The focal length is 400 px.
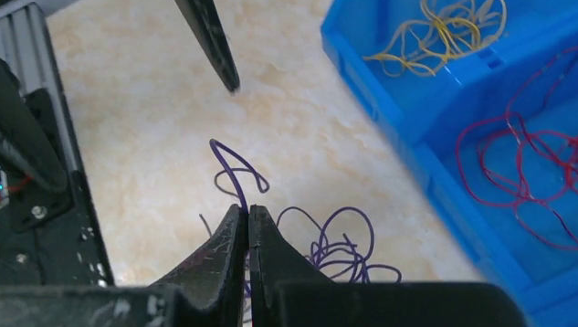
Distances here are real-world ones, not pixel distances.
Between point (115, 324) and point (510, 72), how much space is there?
33.0cm

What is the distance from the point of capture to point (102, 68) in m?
0.515

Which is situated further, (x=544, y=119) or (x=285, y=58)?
(x=285, y=58)

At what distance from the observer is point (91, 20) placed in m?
0.566

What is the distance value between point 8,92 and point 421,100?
272 millimetres

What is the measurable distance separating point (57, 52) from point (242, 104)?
313 millimetres

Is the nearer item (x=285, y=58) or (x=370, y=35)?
(x=370, y=35)

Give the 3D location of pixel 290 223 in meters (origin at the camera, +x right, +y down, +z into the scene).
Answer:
(0.001, 0.056, 0.375)

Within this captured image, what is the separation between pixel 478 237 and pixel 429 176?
0.056 metres

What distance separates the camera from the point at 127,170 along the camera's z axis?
0.431 metres

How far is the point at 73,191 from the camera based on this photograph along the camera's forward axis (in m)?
0.425

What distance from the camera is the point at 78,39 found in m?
0.552

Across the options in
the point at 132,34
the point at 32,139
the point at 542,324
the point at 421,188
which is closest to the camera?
the point at 32,139

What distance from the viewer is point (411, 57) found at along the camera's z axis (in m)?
0.435

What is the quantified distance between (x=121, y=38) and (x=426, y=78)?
0.405m

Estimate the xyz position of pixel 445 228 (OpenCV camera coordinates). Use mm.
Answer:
(135, 57, 352)

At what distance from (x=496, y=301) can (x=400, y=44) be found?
0.447 metres

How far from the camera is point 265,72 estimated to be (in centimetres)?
46.5

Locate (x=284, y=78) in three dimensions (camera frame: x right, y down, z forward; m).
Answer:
(-0.006, -0.099, 0.458)

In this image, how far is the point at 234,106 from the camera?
449 mm

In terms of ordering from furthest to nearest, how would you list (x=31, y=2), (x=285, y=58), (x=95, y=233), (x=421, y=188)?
(x=31, y=2)
(x=285, y=58)
(x=95, y=233)
(x=421, y=188)

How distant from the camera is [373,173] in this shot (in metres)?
0.387
